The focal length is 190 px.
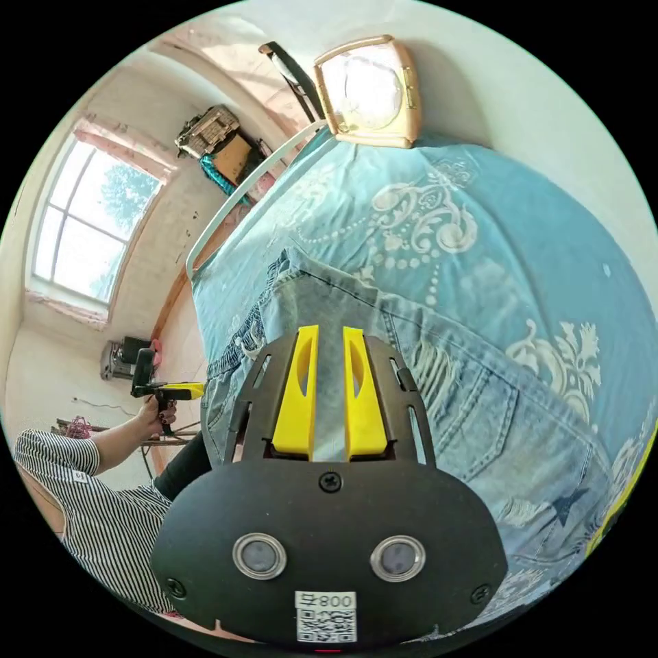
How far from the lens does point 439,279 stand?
266 mm

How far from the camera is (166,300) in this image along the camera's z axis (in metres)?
2.460

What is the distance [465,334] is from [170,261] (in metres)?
3.342

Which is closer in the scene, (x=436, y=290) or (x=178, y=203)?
(x=436, y=290)

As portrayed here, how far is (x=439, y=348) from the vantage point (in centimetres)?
24.7

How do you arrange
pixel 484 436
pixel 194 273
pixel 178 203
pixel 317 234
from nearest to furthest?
1. pixel 484 436
2. pixel 317 234
3. pixel 194 273
4. pixel 178 203

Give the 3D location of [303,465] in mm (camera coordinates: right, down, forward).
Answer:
(-8, 38, 49)

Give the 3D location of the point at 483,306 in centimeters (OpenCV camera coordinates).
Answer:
(22.0, -4.1, 22.5)

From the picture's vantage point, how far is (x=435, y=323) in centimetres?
25.7

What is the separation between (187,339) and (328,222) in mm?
2337

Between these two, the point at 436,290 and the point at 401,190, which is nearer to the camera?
the point at 436,290

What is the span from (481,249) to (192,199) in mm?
2982

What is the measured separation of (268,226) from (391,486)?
2.154ft

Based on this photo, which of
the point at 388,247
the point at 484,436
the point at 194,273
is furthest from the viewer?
the point at 194,273

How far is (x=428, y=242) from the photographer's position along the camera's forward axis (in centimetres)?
28.5

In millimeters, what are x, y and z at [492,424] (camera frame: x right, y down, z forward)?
(216, 120, 186)

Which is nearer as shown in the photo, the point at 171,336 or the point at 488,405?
the point at 488,405

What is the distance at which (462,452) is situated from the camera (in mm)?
196

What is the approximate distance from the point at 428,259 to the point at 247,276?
1.521 feet

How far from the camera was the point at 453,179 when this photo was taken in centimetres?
27.3

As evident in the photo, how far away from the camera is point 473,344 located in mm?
224

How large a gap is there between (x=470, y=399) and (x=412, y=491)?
23.9cm

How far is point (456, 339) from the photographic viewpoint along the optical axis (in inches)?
9.35
